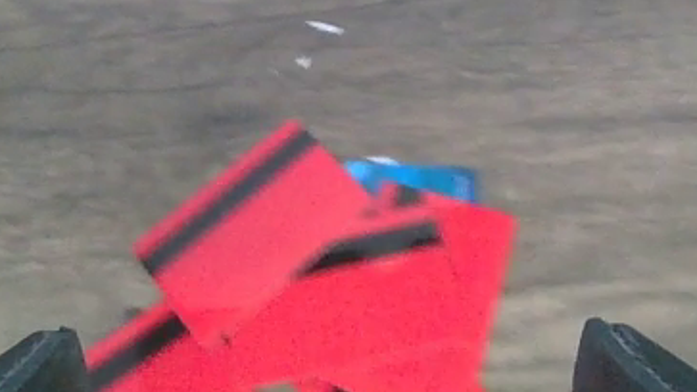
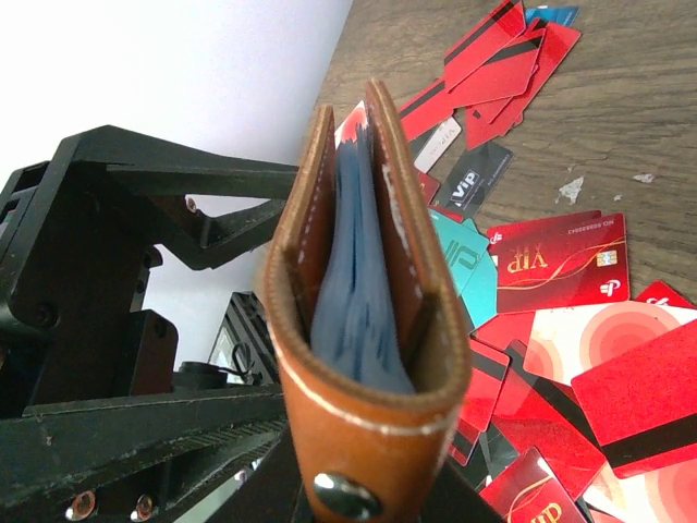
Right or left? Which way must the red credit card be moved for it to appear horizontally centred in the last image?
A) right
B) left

B) left

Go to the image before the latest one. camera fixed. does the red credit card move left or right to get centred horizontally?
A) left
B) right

B) right

